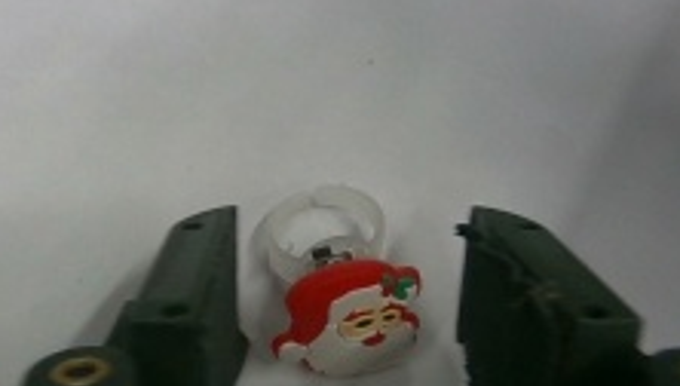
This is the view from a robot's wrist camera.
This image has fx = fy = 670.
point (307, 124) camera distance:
0.13 m
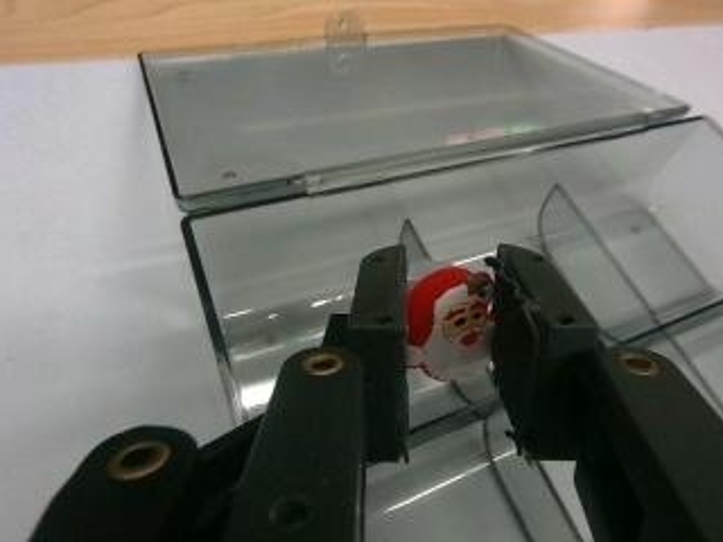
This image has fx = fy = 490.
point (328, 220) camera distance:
0.17 m
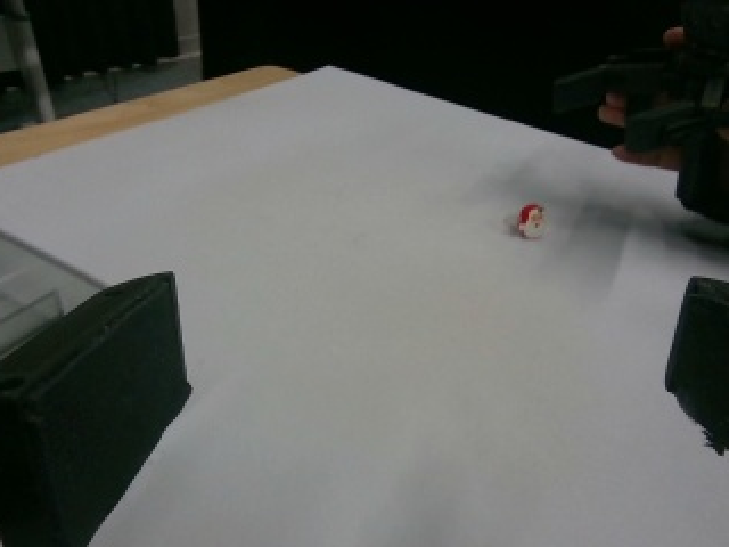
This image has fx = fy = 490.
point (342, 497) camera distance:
0.19 m
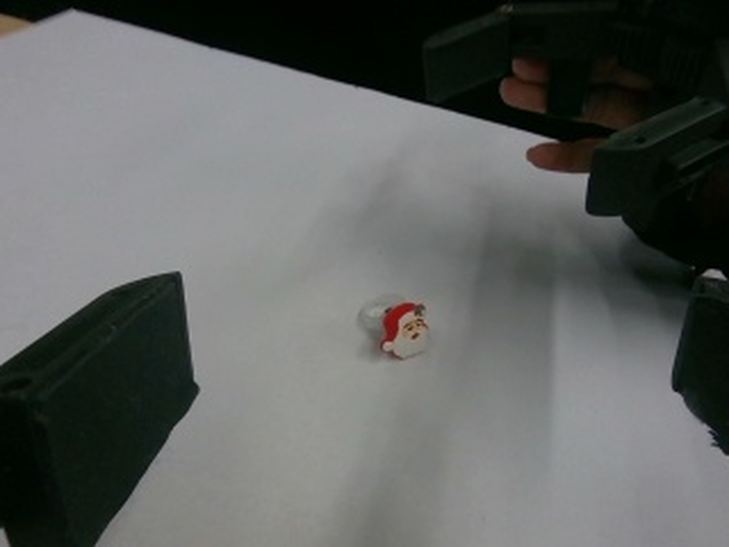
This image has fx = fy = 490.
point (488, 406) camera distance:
0.20 m
